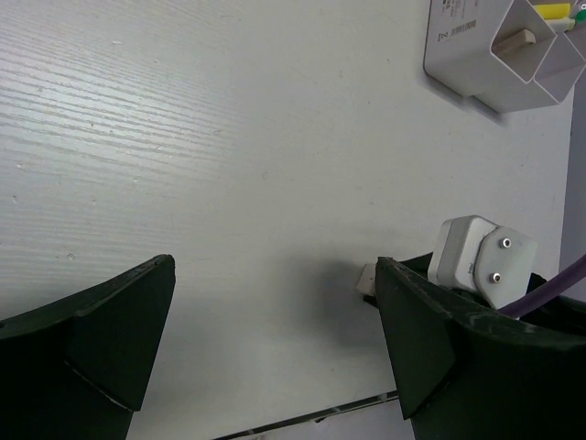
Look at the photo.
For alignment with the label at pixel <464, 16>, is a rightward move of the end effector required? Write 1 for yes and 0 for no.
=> 1
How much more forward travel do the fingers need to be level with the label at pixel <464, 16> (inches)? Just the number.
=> 12.0
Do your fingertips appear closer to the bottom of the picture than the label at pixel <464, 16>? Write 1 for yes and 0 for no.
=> 1
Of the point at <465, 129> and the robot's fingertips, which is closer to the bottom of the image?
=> the robot's fingertips
